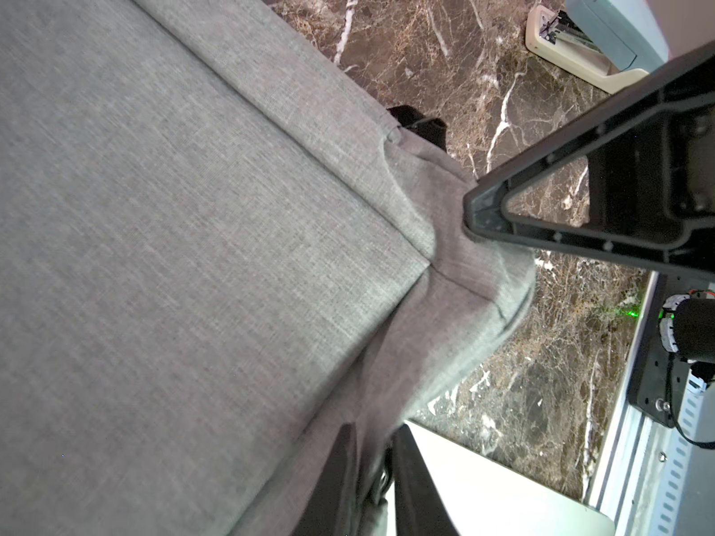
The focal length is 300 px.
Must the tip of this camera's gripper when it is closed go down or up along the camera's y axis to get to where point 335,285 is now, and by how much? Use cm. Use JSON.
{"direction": "up", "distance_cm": 4.4}

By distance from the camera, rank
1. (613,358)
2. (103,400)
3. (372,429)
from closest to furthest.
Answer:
(372,429), (103,400), (613,358)

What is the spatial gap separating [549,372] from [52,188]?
363 millimetres

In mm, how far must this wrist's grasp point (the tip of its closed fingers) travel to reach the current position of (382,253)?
58

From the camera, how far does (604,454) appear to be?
296 millimetres

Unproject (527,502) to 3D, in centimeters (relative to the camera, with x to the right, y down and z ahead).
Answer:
(14.7, 18.9, 25.0)

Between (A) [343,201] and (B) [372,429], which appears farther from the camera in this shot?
(A) [343,201]

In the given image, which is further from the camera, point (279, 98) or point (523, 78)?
point (523, 78)

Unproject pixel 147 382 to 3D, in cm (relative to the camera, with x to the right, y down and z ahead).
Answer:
(-7.3, 3.7, 10.9)

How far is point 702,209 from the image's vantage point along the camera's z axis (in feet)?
0.29

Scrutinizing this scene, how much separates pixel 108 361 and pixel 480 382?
254 mm

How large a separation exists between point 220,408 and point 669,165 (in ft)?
0.56

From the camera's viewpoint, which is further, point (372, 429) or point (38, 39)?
point (38, 39)

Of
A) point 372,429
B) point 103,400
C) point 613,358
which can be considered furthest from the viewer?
point 613,358

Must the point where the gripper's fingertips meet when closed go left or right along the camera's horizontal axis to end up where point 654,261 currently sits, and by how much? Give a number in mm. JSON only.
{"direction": "right", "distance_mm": 96}

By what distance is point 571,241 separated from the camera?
105mm

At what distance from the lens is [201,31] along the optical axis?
0.401 ft

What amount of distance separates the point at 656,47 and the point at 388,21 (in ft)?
0.87

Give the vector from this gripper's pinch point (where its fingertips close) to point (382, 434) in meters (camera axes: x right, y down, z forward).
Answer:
(0.001, -0.009, -0.016)

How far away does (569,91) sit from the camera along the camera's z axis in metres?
0.31

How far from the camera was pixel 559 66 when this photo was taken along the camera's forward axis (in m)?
0.30

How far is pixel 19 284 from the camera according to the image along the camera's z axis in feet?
0.37

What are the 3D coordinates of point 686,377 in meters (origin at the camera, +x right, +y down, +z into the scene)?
(0.378, 0.117, 0.322)

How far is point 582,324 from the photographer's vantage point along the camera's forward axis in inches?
11.68

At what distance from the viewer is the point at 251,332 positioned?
110 mm

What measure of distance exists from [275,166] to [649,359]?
0.42m

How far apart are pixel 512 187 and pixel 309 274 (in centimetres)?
8.1
